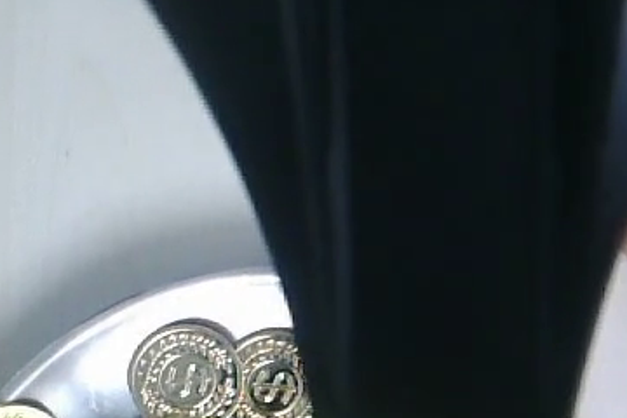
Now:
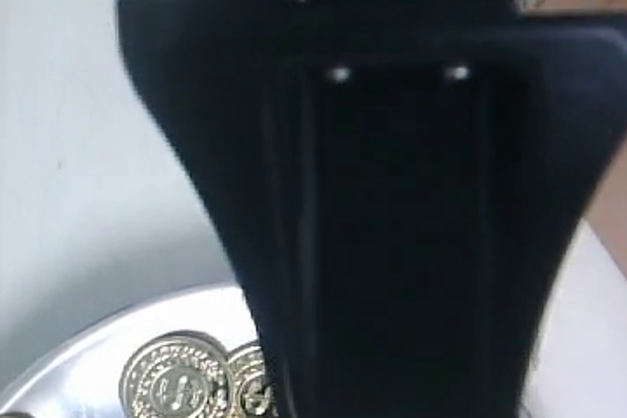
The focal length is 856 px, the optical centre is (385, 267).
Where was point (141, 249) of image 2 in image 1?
[150, 237]
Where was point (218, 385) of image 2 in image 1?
[227, 374]
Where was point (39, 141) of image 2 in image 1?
[47, 129]
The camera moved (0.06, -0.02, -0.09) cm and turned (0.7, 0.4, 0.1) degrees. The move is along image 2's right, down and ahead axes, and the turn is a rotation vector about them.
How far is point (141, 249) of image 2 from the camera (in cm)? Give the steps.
Match in image 1: (150, 237)
Lens distortion: small
Without the rotation = (150, 237) rotated by (-0.7, -0.4, -0.1) degrees = (144, 248)
Disparity in x = 144 - 141 = 3 px, too small to triangulate
Depth ≈ 27.8 cm
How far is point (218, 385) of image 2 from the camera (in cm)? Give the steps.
Match in image 1: (227, 374)
Lens distortion: small
Without the rotation = (227, 374) rotated by (-0.7, -0.4, -0.1) degrees = (221, 385)
Disparity in x = 221 - 218 = 3 px, too small to triangulate
Depth ≈ 27.3 cm
